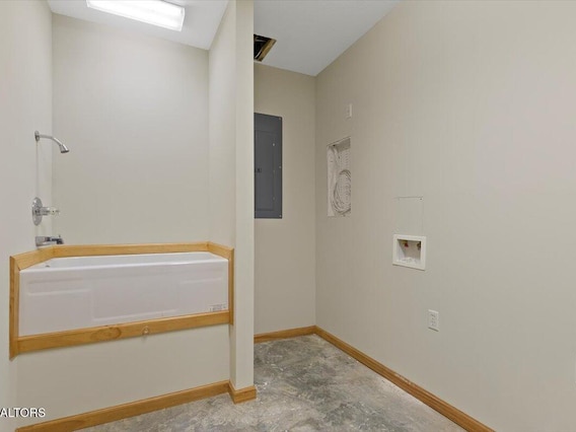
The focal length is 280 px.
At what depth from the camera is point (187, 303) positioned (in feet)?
5.70

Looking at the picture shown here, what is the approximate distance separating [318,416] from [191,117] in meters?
2.36

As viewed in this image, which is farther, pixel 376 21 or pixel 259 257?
pixel 259 257

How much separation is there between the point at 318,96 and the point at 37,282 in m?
2.66

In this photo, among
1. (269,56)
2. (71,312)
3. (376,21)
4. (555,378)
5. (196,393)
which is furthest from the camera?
(269,56)

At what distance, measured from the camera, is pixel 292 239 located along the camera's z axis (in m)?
2.84

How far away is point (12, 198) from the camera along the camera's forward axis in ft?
4.43

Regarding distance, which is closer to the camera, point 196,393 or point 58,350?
point 58,350

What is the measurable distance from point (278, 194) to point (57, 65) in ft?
6.38

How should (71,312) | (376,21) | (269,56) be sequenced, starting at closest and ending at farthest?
(71,312) → (376,21) → (269,56)

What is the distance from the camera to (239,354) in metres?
1.76

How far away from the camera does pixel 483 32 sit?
58.8 inches

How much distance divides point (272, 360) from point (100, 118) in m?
2.31

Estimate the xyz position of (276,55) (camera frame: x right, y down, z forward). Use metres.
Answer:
(-0.11, -1.44, 2.54)

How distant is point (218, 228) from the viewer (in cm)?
216

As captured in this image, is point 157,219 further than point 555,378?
Yes

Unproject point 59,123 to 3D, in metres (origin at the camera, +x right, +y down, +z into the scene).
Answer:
(-1.64, -0.67, 1.98)

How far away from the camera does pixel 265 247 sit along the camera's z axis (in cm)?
271

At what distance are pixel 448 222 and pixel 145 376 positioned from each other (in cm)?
196

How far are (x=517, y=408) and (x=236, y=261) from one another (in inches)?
61.4

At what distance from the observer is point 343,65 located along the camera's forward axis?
8.32 ft

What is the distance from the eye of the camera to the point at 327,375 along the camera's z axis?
2076 mm

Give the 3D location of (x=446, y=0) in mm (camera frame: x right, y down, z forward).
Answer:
(911, -1241, 1675)
